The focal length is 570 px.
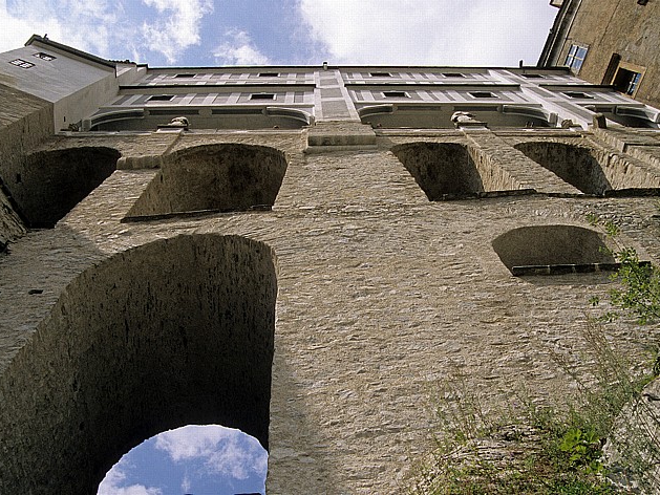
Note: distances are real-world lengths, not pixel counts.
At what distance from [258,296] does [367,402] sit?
3304mm

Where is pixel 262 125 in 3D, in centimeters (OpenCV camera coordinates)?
(-194, -354, 1662)

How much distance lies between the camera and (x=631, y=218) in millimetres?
8137

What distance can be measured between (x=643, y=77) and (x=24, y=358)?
19.9m

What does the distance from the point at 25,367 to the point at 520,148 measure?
35.5 feet

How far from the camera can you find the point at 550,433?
384 cm

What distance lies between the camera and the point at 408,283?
6.23 metres

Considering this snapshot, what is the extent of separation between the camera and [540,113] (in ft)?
56.4

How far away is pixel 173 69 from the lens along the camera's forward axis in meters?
22.8

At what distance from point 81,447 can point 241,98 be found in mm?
13103

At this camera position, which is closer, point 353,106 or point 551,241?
point 551,241

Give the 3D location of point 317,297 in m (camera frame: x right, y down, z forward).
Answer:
(-0.13, 0.52, 6.05)

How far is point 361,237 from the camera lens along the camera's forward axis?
7314 millimetres

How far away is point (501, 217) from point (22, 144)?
9.39 metres

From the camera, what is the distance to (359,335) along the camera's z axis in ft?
17.8

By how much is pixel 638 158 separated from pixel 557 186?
10.3 feet

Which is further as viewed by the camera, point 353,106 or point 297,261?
point 353,106

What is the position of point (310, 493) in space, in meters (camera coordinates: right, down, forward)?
(-0.13, 1.61, 3.77)

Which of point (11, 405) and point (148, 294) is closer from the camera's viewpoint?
point (11, 405)

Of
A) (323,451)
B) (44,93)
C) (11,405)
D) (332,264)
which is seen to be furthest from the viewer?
(44,93)

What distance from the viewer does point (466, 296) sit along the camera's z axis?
19.6 ft

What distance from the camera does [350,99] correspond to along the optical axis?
1744cm

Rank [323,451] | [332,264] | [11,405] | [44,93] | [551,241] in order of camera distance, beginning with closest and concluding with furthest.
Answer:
[323,451], [11,405], [332,264], [551,241], [44,93]
